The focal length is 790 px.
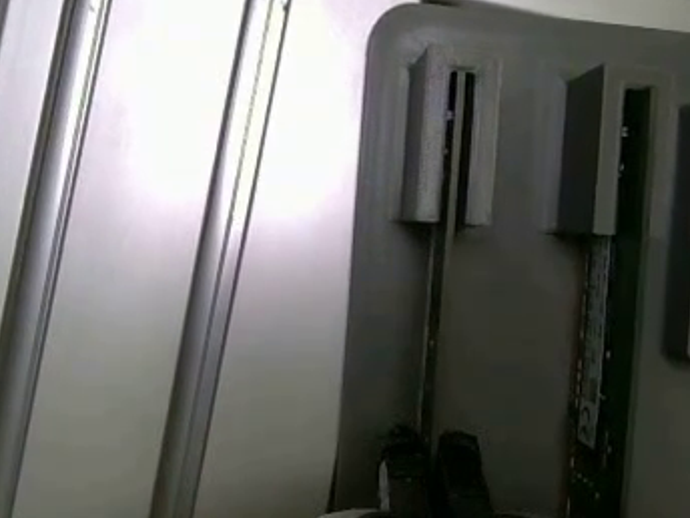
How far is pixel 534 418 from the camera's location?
0.179 metres

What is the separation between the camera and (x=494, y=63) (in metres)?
0.159

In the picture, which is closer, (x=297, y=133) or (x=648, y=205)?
(x=648, y=205)

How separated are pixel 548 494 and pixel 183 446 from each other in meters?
0.083

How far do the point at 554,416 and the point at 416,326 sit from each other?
0.038 m

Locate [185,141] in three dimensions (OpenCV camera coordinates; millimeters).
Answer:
(-36, -27, 179)

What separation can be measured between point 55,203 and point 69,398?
0.043 metres

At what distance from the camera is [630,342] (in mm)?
162

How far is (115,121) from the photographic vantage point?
17.7cm

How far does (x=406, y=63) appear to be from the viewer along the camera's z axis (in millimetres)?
174

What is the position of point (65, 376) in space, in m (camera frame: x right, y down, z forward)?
(-0.062, 0.026, 0.177)

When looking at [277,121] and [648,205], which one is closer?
[648,205]

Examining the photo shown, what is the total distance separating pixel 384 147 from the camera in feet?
0.573

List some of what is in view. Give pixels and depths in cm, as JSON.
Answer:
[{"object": "ram", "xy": [436, 318], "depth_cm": 17.4}, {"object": "grey holder", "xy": [522, 378], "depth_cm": 17.9}]

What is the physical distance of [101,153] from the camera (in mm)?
177

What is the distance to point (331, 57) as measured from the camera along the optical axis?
18.1 centimetres

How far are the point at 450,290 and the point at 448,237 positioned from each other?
17mm

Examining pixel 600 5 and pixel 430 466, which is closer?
pixel 430 466
